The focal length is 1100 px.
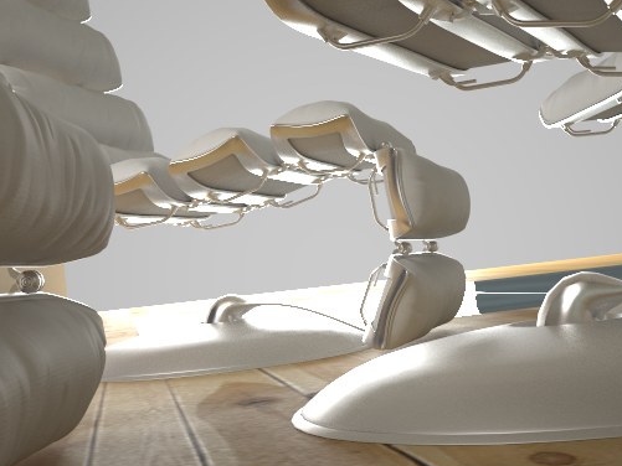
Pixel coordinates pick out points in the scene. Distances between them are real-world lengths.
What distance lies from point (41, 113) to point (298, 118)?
829 millimetres

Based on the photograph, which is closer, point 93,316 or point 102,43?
point 93,316

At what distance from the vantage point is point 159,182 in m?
1.68

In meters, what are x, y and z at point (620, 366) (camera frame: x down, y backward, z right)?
(0.10, -0.84, 0.24)

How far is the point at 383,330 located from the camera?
156 centimetres

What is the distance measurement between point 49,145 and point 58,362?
180 mm

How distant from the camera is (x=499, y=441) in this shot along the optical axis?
2.61 feet

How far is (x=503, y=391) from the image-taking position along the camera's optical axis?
0.84 m

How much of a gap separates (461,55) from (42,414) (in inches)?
24.1

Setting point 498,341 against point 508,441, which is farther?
point 498,341

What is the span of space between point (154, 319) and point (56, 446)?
3.47 meters

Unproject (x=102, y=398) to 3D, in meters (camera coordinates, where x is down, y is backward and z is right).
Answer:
(0.22, -1.46, -0.27)

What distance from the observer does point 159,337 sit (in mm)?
1804

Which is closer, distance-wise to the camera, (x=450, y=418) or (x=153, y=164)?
(x=450, y=418)

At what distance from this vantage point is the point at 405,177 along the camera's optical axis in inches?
61.4

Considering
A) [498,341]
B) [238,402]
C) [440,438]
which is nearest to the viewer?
[440,438]

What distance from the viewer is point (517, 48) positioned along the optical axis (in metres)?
1.15

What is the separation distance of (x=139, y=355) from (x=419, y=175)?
53cm

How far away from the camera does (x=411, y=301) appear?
156 cm

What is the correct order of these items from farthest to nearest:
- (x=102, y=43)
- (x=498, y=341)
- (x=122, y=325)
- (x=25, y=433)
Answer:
(x=122, y=325) > (x=102, y=43) > (x=498, y=341) > (x=25, y=433)

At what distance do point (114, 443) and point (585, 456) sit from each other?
477 millimetres

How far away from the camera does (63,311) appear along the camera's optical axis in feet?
3.23

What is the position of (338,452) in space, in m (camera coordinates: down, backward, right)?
(0.17, -0.84, 0.02)
